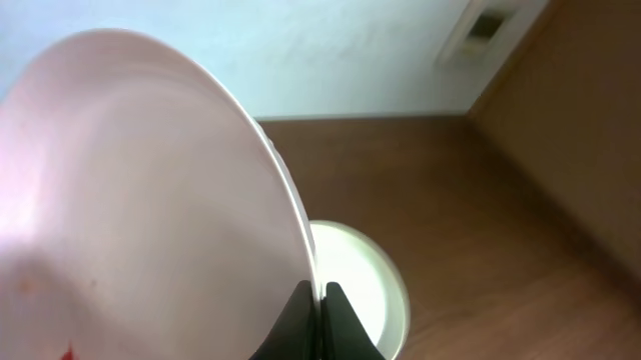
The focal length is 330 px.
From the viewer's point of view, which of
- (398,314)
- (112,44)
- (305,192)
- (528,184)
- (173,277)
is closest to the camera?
(112,44)

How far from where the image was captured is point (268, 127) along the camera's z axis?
0.577 m

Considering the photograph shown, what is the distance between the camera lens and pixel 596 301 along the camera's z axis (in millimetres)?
515

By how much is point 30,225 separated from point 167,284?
0.238 ft

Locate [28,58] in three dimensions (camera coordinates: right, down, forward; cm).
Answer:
(-33.1, -13.8, 36.9)

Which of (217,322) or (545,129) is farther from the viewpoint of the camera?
(545,129)

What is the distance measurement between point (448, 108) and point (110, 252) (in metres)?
0.813

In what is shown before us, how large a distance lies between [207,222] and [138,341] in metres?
0.069

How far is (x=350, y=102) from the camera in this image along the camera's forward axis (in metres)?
0.645

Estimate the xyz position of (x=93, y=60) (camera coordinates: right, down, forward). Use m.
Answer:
(-0.080, -0.042, 0.114)

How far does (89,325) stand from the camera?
0.146 meters

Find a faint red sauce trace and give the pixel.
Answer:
(66,351)

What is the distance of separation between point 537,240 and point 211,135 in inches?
25.47

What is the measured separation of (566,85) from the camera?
659 millimetres

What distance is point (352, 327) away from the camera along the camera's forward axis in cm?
6.6

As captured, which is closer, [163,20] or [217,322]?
[217,322]

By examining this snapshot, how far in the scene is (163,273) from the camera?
5.19 inches

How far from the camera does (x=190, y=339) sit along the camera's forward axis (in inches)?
5.07
